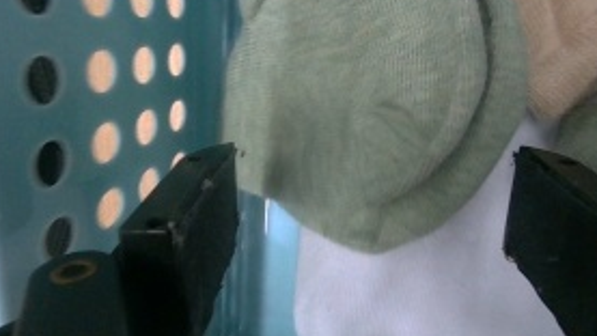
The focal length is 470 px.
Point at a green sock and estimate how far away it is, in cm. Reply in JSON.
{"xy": [373, 110], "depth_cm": 11.2}
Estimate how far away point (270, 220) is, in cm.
15.4
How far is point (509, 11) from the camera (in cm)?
10.5
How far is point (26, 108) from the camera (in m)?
0.078
